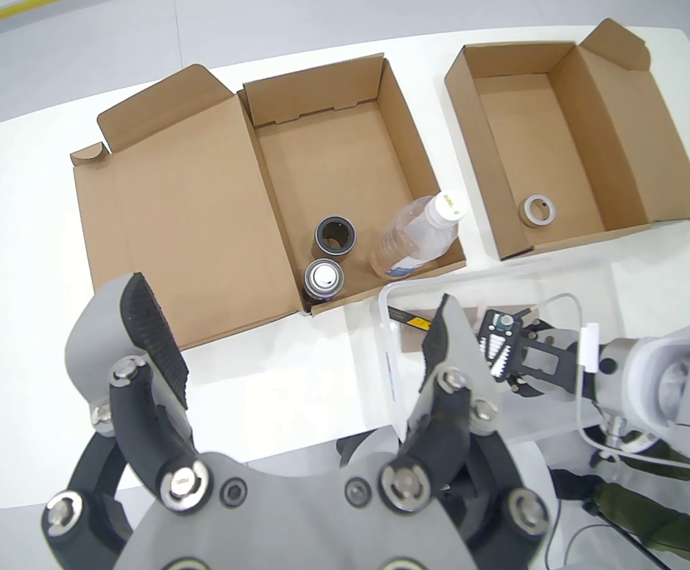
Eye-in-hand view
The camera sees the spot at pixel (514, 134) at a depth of 508 mm.
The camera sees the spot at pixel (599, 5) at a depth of 1778 mm.
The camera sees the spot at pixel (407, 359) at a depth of 428 mm.
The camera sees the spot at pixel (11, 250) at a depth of 353 mm.
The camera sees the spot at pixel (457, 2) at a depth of 1565 mm.
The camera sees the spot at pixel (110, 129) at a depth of 351 mm.
